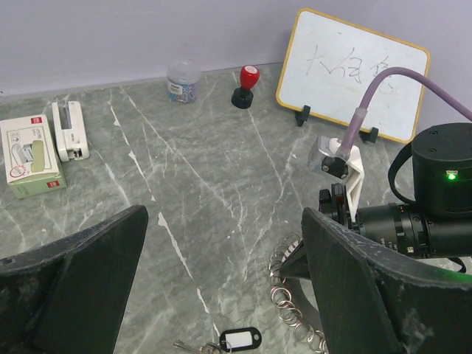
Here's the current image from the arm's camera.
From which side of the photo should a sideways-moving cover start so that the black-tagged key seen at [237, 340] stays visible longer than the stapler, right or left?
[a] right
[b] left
[b]
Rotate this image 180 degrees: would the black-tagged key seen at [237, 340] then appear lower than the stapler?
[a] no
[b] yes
[a]
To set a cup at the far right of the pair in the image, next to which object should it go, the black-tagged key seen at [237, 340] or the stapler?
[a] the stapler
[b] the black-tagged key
[b]
